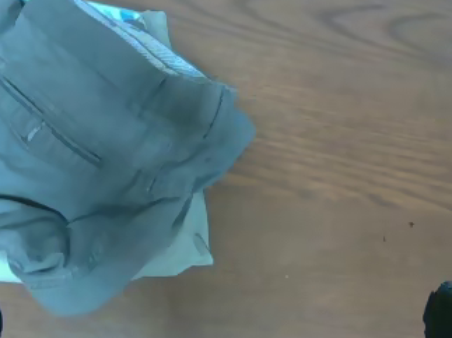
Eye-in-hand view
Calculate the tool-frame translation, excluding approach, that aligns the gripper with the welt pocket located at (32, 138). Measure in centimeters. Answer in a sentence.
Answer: The gripper should go 15.3 centimetres to the left and 8.9 centimetres down.
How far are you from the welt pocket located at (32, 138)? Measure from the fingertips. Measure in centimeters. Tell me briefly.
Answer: 32.7 centimetres, roughly.
